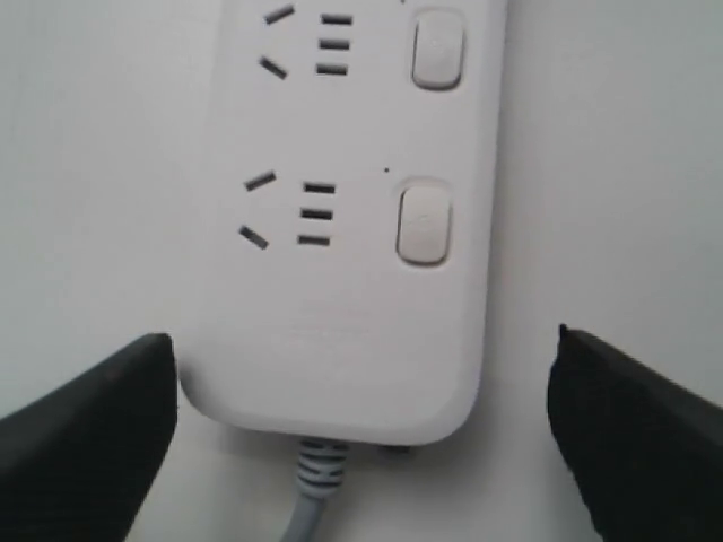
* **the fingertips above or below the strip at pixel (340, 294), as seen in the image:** below
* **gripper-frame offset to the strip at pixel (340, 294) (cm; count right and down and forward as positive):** (-1, -2, +1)
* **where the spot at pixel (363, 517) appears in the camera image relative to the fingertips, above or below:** below
